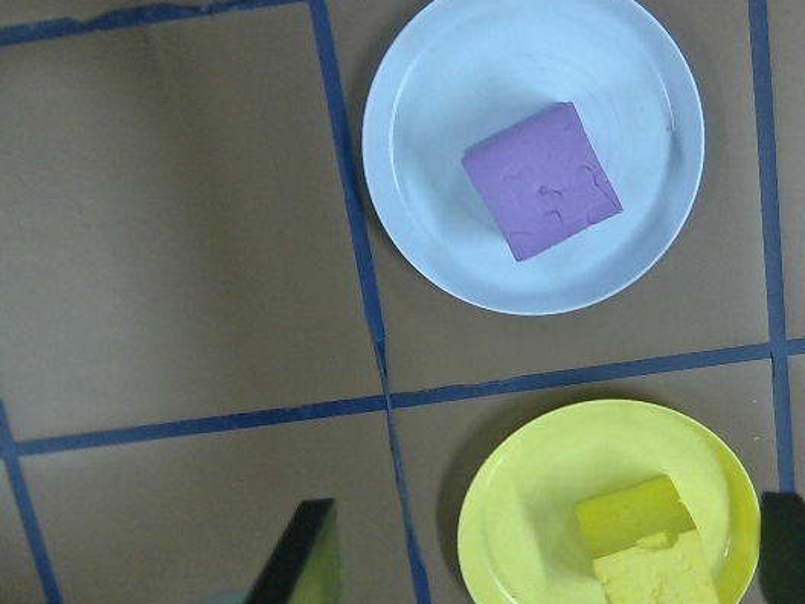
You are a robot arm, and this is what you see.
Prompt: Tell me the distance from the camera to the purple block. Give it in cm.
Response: 33.8

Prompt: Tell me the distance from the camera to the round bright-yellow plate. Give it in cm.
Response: 45.3

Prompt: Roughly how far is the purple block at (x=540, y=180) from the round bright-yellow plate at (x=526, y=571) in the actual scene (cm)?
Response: 26.5

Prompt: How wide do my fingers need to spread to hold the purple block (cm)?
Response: 5.7

